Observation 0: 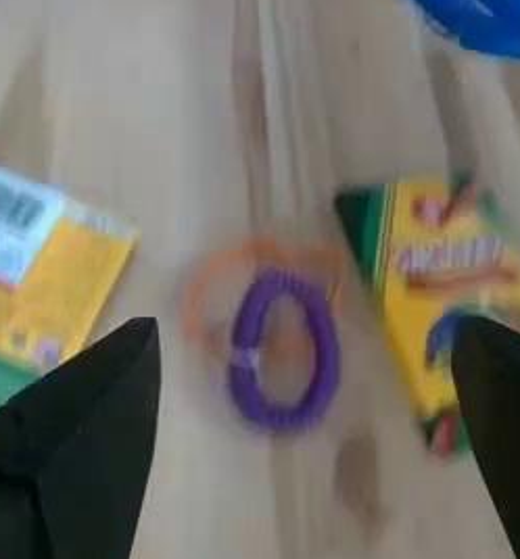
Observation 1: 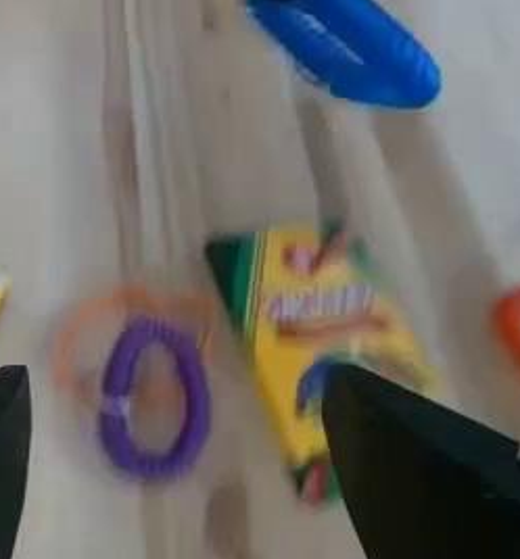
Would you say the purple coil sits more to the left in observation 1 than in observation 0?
Yes
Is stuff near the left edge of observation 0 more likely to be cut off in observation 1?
Yes
